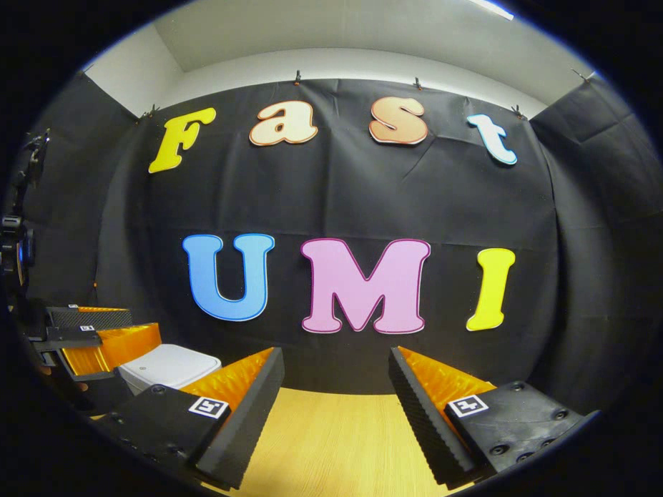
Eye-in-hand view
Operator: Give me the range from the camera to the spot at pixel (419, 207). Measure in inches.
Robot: 24.8
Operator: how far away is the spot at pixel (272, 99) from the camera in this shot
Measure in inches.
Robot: 27.7
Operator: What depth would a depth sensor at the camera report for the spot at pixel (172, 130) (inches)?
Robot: 27.6
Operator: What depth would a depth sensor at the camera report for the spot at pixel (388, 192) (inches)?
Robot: 25.4
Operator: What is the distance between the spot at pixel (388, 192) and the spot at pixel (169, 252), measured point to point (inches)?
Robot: 30.7
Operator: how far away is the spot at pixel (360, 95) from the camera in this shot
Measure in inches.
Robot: 27.4
